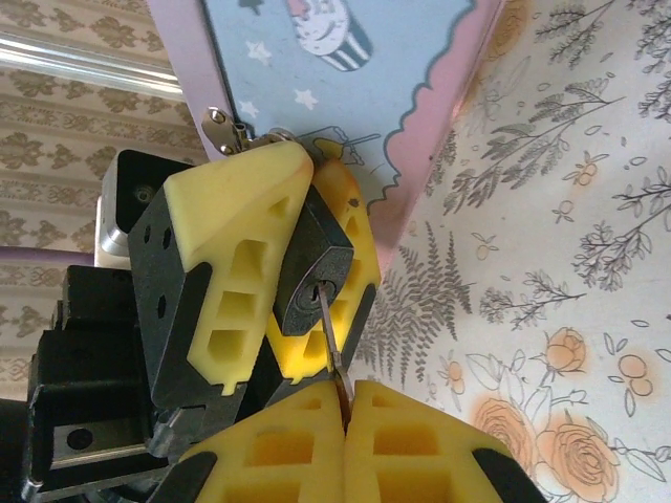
<question>Please tell me the depth of point <519, 413> as seen from the camera.
(a) 17.9 centimetres
(b) 37.3 centimetres
(c) 162.1 centimetres
(d) 77.7 centimetres</question>
<answer>(a)</answer>
<question>Which of these two is further from the camera: point <241, 177>, point <141, 122>?
(a) point <241, 177>
(b) point <141, 122></question>
<answer>(b)</answer>
<question>What is the depth value of point <18, 75>?
(a) 129.3 centimetres
(b) 70.7 centimetres
(c) 38.6 centimetres</question>
<answer>(b)</answer>
<question>How much larger is the depth of point <48, 279> than that of point <641, 313>?
(a) 96.2 centimetres
(b) 50.4 centimetres
(c) 183.4 centimetres
(d) 26.4 centimetres</question>
<answer>(b)</answer>
<question>How far back from the lens is point <307, 189>?
(a) 14.7 centimetres
(b) 10.3 centimetres</question>
<answer>(b)</answer>
<question>For the log: distance between point <519, 413> and point <641, 313>?
(a) 7.0 centimetres
(b) 11.1 centimetres</question>
<answer>(a)</answer>
<question>Kindly provide the distance between point <141, 122> and point <241, 177>.
(a) 134.5 centimetres
(b) 26.6 centimetres
(c) 78.4 centimetres
(d) 45.6 centimetres</question>
<answer>(c)</answer>
<question>How far would I have to move to get from point <48, 279> to point <18, 75> in a straight line?
(a) 37.1 centimetres
(b) 19.3 centimetres</question>
<answer>(a)</answer>
